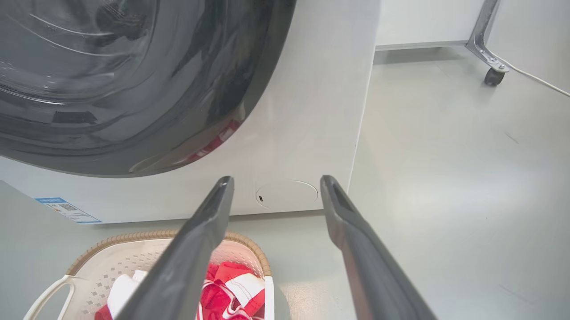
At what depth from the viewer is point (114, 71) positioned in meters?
0.228

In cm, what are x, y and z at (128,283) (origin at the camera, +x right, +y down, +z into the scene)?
(-23.7, 16.0, 32.5)

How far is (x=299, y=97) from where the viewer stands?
25.3cm

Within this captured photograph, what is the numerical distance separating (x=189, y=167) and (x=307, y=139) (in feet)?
0.611

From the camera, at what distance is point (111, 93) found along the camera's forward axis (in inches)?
9.30

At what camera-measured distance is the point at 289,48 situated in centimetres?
20.9

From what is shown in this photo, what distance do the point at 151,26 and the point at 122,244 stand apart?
33.0 centimetres

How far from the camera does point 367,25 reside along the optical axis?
0.198m

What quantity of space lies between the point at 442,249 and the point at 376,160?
9.98 inches

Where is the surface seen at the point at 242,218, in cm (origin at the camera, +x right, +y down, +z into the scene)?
(-10.1, 9.7, 51.6)

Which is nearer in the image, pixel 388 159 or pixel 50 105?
pixel 50 105

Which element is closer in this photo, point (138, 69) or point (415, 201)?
point (138, 69)

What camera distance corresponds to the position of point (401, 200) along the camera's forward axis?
50.2cm

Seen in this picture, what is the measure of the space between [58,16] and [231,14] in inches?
7.55

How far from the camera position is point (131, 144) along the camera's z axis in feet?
0.854

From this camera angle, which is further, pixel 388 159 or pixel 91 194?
pixel 388 159

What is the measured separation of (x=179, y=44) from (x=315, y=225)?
1.325ft

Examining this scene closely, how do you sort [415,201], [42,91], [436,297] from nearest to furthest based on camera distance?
[42,91] < [436,297] < [415,201]

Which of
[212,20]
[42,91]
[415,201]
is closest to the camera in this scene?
[212,20]

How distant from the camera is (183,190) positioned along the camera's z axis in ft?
1.257

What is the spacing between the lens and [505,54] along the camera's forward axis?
2.719ft

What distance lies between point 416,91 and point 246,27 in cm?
77.3

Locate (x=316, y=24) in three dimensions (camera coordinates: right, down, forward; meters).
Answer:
(0.028, -0.136, 0.194)
